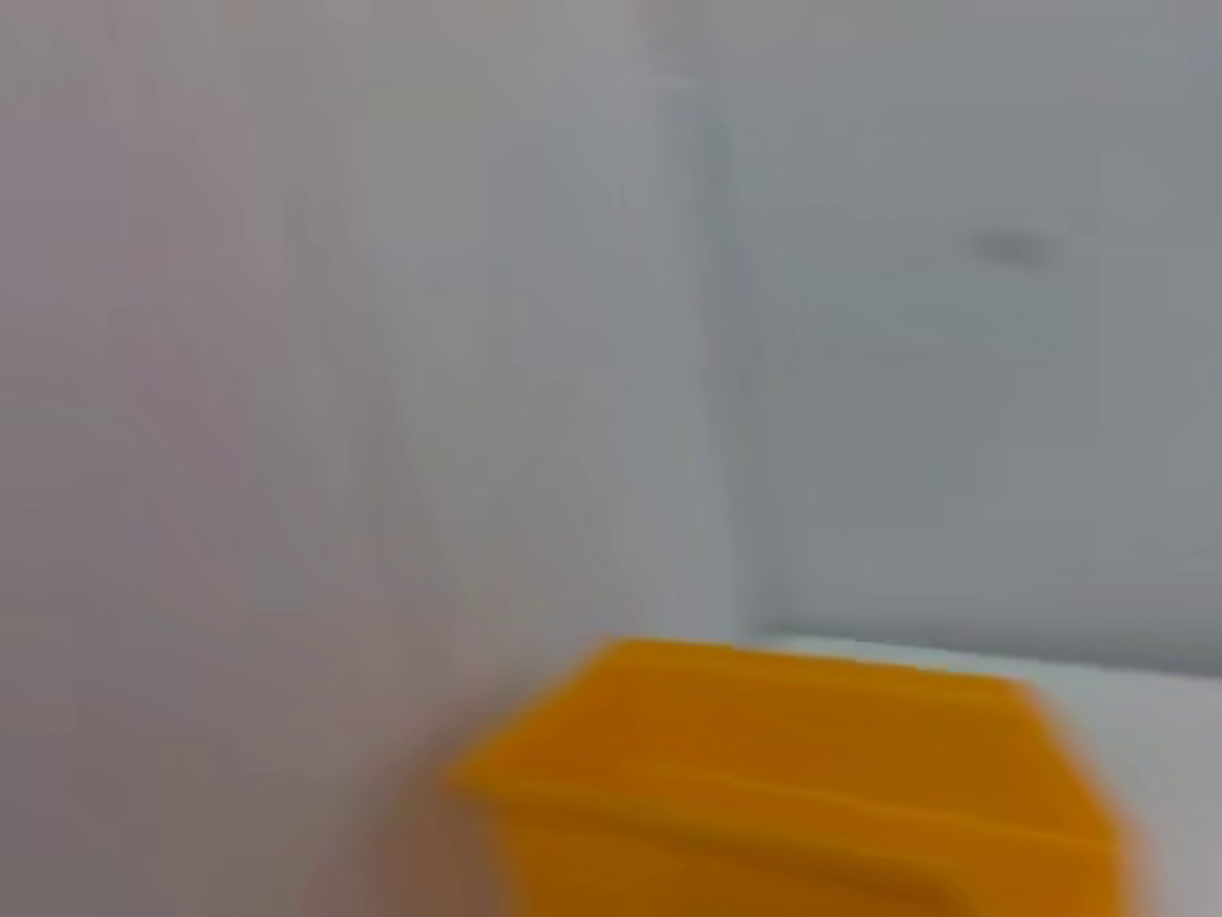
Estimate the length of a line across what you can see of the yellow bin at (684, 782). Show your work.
Physical size ~ 24.0 cm
Opposite edges: (457, 778), (1081, 778)
Apparent size = 1081 - 457 = 624 px
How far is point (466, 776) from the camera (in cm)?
41.8
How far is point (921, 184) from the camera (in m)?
0.748
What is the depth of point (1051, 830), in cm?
46.2
